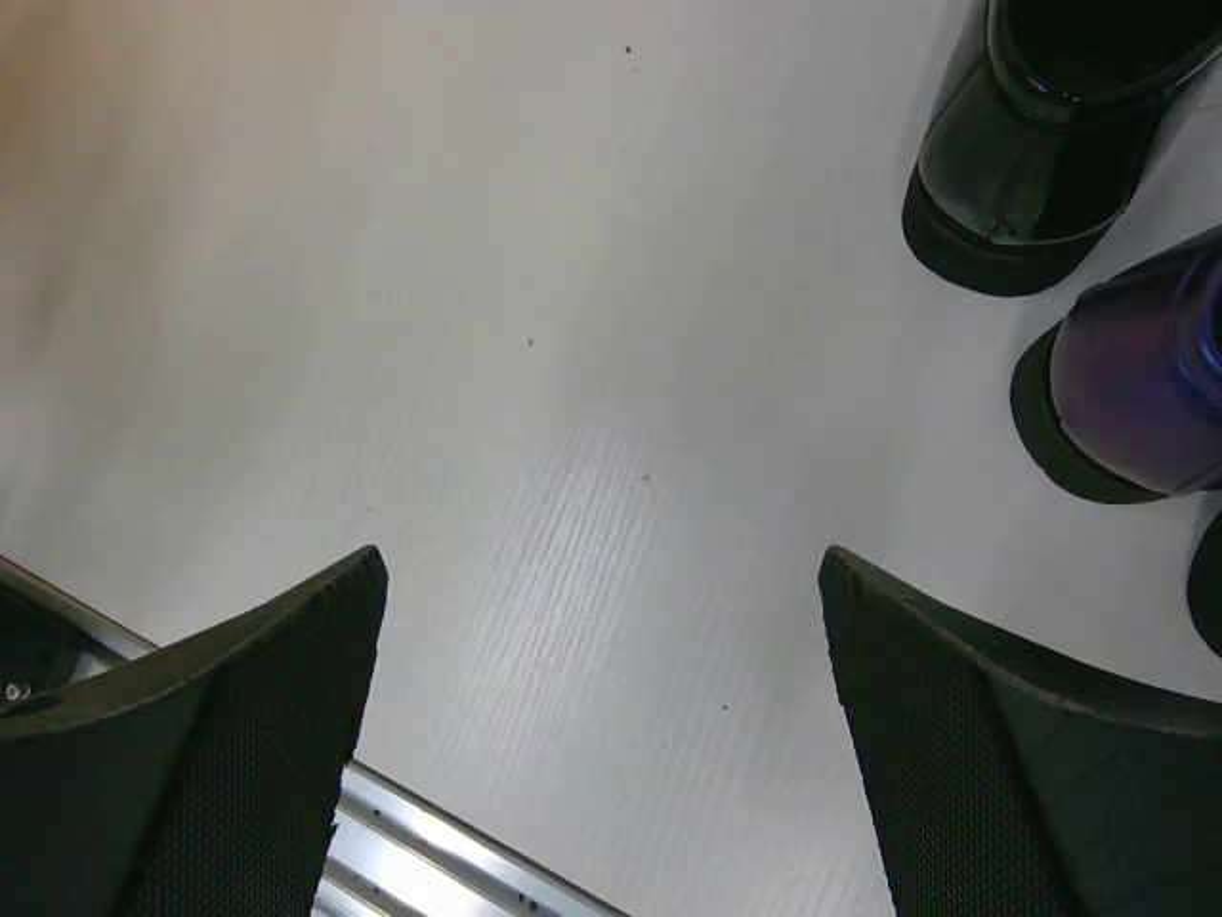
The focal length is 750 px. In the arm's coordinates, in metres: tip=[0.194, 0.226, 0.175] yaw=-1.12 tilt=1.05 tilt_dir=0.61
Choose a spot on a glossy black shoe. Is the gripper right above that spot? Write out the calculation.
Glossy black shoe: at (1062, 96)
Where the gripper would land: (712, 574)
Gap right in the picture ~ 0.113 m
Gap up in the picture ~ 0.126 m
Picture right, in the arm's axes = (cos(yaw), sin(yaw)) = (cos(-1.12), sin(-1.12)) = (0.436, -0.900)
Picture up, in the arm's axes = (-sin(yaw), cos(yaw)) = (0.900, 0.436)
Move = gap right * picture right + gap up * picture up = 0.113 * (0.436, -0.900) + 0.126 * (0.900, 0.436) = (0.163, -0.047) m
New position = tip + move = (0.194, 0.226) + (0.163, -0.047) = (0.357, 0.179) m
Distance to move = sqrt(0.163**2 + (-0.047)**2) = 0.170 m
Lined up (within 0.02 m)? 0.170 >= 0.02, so no
